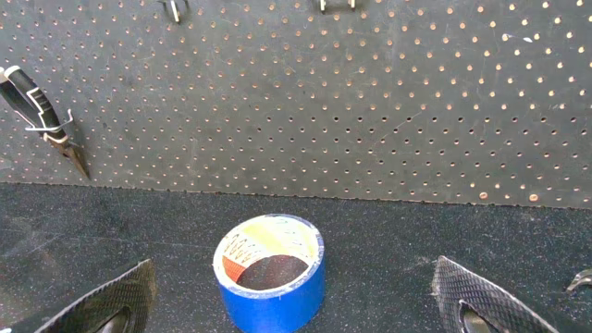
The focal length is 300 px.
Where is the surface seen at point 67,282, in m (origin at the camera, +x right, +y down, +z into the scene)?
(-0.223, 0.112, 0.296)

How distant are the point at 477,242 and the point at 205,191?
32.9cm

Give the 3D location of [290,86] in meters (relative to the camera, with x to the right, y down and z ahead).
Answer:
(-0.004, -0.091, 0.331)

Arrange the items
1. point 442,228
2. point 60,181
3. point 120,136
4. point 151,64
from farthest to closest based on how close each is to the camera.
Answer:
point 60,181 → point 120,136 → point 151,64 → point 442,228

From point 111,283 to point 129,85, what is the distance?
35.1 cm

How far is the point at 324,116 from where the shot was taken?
1.113 feet

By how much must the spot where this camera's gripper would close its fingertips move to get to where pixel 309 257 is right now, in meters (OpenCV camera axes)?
(0.014, 0.052, 0.185)

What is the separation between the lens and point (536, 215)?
329 millimetres

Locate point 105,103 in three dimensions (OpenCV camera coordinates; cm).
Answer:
(-23.9, -8.4, 38.1)

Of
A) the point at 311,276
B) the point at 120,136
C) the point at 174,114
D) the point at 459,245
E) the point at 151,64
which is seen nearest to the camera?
the point at 311,276

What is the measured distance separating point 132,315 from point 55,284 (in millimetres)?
291

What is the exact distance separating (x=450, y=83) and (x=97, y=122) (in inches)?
16.76

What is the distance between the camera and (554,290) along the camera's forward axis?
0.251 metres

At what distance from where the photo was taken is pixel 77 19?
0.341 metres

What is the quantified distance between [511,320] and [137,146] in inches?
16.83

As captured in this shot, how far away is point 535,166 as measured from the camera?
1.051 ft

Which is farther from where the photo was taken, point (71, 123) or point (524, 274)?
point (71, 123)

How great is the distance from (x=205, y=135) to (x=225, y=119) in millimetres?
35

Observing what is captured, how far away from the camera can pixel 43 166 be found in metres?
0.447

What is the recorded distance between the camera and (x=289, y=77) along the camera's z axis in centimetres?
32.7

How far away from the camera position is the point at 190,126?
375 millimetres

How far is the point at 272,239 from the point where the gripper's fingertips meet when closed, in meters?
0.197

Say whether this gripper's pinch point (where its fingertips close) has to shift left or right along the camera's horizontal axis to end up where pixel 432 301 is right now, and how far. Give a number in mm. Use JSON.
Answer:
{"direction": "right", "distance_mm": 115}

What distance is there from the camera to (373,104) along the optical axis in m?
0.323

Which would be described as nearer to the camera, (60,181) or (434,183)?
(434,183)

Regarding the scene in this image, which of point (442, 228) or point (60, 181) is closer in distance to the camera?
point (442, 228)

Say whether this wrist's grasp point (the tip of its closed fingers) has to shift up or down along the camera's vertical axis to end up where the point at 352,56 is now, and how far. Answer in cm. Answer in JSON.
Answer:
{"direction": "up", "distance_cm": 14.5}
